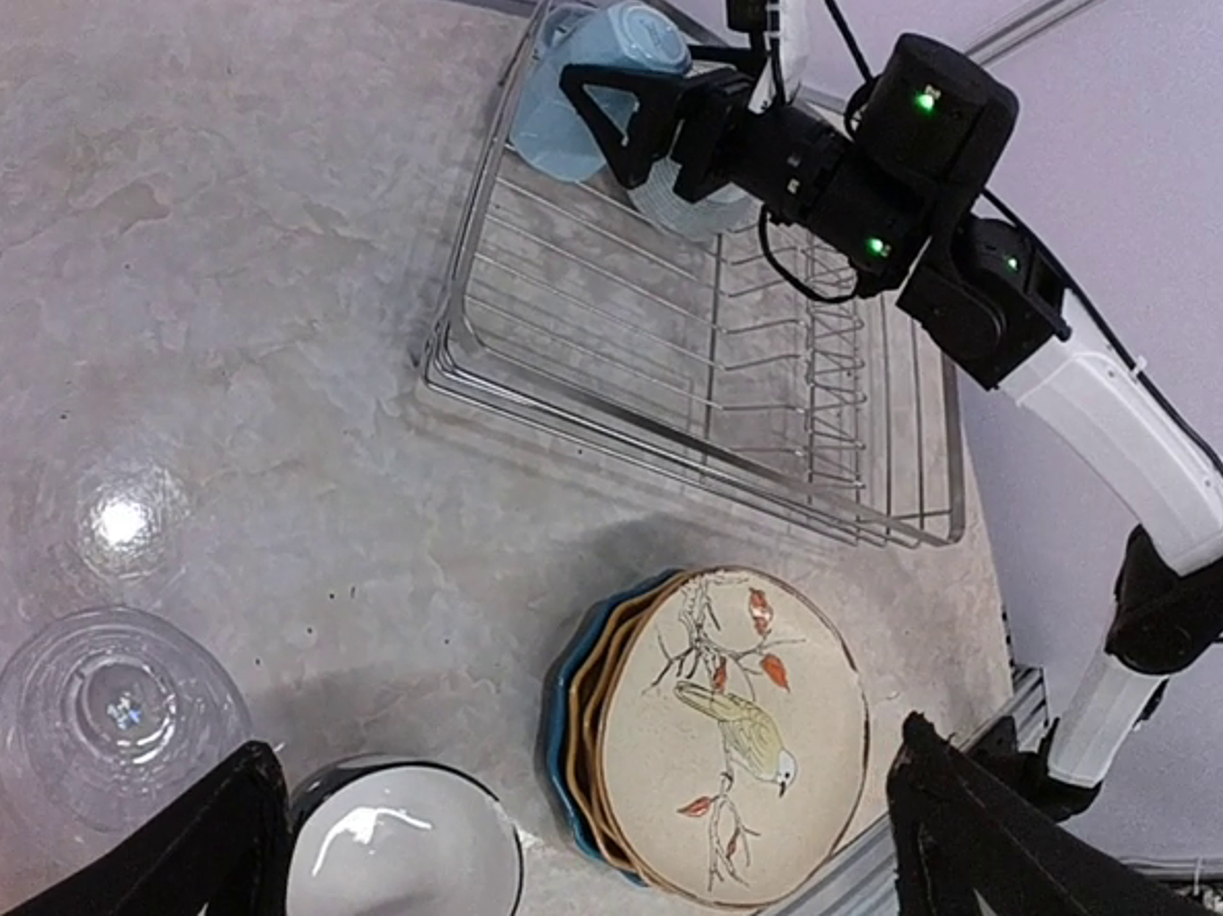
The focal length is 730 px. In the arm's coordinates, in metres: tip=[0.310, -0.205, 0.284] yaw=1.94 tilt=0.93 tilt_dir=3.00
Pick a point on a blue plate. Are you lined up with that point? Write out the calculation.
Blue plate: pixel (559, 683)
Going straight down, the gripper lands at: (270, 685)
Gap right in the image ≈ 0.149 m
Gap up in the image ≈ 0.002 m
Image right, in the arm's axes = (cos(yaw), sin(yaw)) = (cos(1.94), sin(1.94)) = (-0.361, 0.933)
Image up, in the arm's axes = (-sin(yaw), cos(yaw)) = (-0.933, -0.361)
Move = gap right × image right + gap up × image up = 0.149 × (-0.361, 0.933) + 0.002 × (-0.933, -0.361) = (-0.056, 0.138) m
Target = tip + move = (0.310, -0.205) + (-0.056, 0.138) = (0.254, -0.067) m
Length of the move = √((-0.056)² + 0.138²) = 0.149 m
Lined up (within 0.02 m)? 0.149 ≥ 0.02, so no
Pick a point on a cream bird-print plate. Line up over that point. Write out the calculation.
Cream bird-print plate: pixel (733, 741)
Going straight down, the gripper lands at: (270, 685)
Gap right in the image ≈ 0.244 m
Gap up in the image ≈ -0.037 m
Image right, in the arm's axes = (cos(yaw), sin(yaw)) = (cos(1.94), sin(1.94)) = (-0.361, 0.933)
Image up, in the arm's axes = (-sin(yaw), cos(yaw)) = (-0.933, -0.361)
Move = gap right × image right + gap up × image up = 0.244 × (-0.361, 0.933) + (-0.037) × (-0.933, -0.361) = (-0.054, 0.241) m
Target = tip + move = (0.310, -0.205) + (-0.054, 0.241) = (0.256, 0.036) m
Length of the move = √((-0.054)² + 0.241²) = 0.247 m
Lined up to begin with (within 0.02 m)? 0.247 ≥ 0.02, so no
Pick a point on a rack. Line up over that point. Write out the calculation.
Rack: pixel (660, 349)
Going straight down, the gripper lands at: (270, 685)
Gap right in the image ≈ 0.246 m
Gap up in the image ≈ 0.224 m
Image right, in the arm's axes = (cos(yaw), sin(yaw)) = (cos(1.94), sin(1.94)) = (-0.361, 0.933)
Image up, in the arm's axes = (-sin(yaw), cos(yaw)) = (-0.933, -0.361)
Move = gap right × image right + gap up × image up = 0.246 × (-0.361, 0.933) + 0.224 × (-0.933, -0.361) = (-0.298, 0.149) m
Target = tip + move = (0.310, -0.205) + (-0.298, 0.149) = (0.012, -0.056) m
Length of the move = √((-0.298)² + 0.149²) = 0.333 m
Lined up to begin with (within 0.02 m)? 0.333 ≥ 0.02, so no
